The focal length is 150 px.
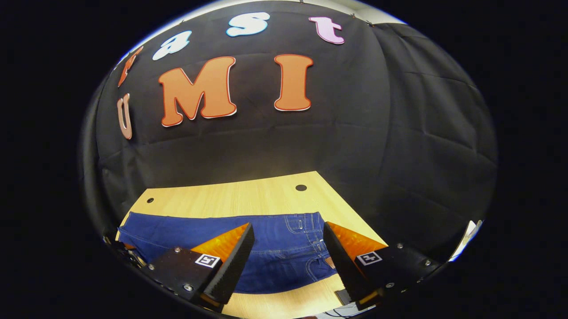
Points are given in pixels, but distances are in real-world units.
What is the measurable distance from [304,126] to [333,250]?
61.0cm

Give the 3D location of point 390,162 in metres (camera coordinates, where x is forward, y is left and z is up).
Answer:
(0.630, -0.586, 0.001)

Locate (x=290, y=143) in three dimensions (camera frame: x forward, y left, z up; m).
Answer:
(0.664, -0.027, 0.103)

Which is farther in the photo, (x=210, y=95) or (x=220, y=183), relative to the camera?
(x=220, y=183)

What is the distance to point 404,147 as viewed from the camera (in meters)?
0.545

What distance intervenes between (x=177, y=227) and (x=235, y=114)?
55.3cm

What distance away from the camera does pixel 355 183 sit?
0.800 meters

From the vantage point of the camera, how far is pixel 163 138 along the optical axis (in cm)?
46.7

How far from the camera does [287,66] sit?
18.86 inches

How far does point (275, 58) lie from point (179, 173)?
759 mm

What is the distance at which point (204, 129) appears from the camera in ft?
1.710

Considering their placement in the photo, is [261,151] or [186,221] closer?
[186,221]

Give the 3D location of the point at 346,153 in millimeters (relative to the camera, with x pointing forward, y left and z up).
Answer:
(728, -337, 56)

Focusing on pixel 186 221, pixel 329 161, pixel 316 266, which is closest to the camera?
pixel 316 266

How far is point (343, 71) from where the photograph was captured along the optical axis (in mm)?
540

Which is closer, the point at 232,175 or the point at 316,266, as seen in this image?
the point at 316,266

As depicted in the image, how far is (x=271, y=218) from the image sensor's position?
439 millimetres

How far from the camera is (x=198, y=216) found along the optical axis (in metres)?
0.437

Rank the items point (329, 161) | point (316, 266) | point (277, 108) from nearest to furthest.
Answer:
point (316, 266), point (277, 108), point (329, 161)

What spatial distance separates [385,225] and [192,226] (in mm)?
1018

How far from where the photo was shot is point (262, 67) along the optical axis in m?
0.459

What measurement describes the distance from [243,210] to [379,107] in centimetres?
86.4

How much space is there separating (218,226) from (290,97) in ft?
2.074
